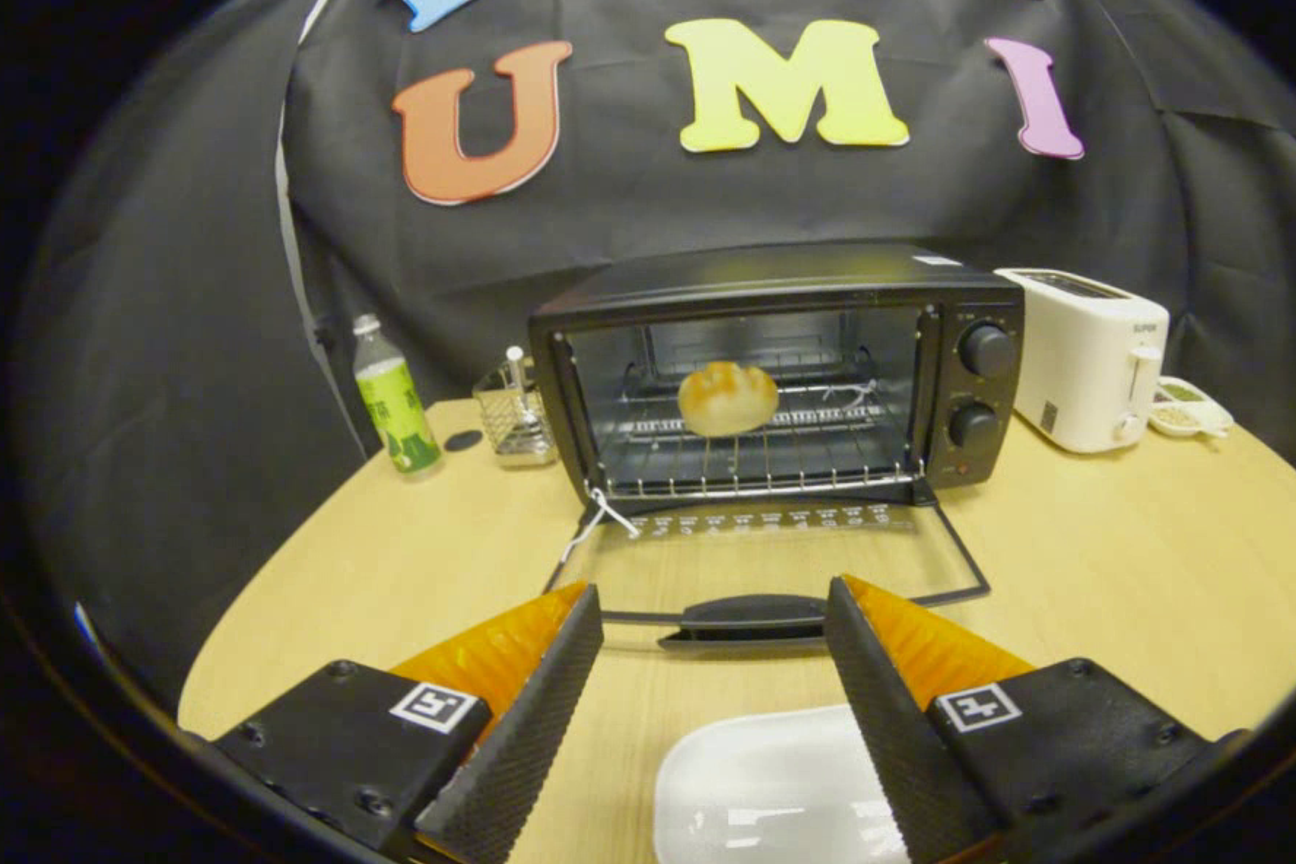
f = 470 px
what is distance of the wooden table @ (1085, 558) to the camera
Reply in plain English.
25.1 cm.
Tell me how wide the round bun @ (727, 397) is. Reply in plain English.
It measures about 7.5 cm.
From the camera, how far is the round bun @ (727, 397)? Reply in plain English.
The depth is 34.5 cm.
